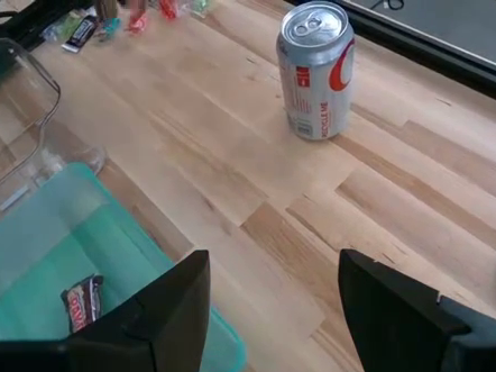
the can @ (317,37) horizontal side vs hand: right
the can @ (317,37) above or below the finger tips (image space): above
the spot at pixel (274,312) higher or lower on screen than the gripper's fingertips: lower
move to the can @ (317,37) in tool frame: 46 mm right / 77 mm up / 220 mm forward
